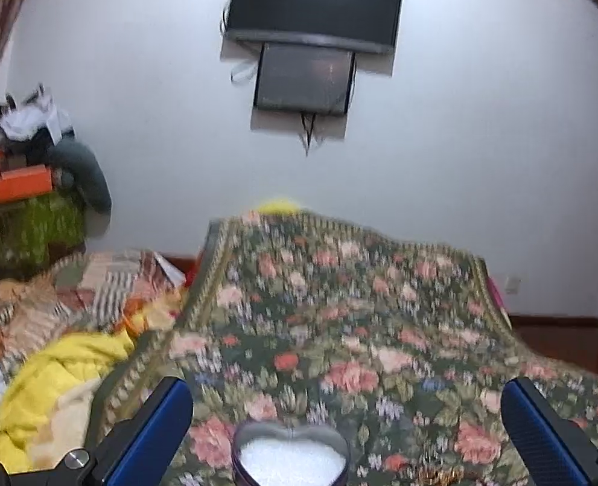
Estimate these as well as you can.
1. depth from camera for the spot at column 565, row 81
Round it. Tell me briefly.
Approximately 144cm.
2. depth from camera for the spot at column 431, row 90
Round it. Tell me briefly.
Approximately 151cm.
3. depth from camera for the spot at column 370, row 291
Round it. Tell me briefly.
Approximately 79cm.
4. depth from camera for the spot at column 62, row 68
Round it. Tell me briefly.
Approximately 147cm.
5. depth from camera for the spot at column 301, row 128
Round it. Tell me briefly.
Approximately 158cm.
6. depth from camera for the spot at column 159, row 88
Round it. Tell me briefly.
Approximately 153cm.
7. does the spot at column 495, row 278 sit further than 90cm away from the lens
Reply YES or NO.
YES.
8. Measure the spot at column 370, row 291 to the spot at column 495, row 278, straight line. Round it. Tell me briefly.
Looks like 131cm.
